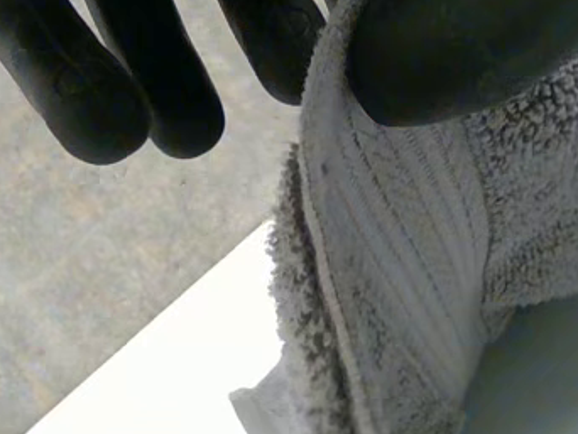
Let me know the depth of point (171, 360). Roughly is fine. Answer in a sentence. It's about 25 in away.
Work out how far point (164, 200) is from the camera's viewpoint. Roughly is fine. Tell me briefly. Maybe 30 in.
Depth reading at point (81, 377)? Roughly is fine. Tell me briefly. Looks like 30 in.
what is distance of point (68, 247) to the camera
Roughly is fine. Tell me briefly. Around 29 in.
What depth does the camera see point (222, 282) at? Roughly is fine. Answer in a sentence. I'd say 28 in.
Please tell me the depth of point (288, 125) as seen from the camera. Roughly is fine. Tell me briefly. 31 in from the camera.
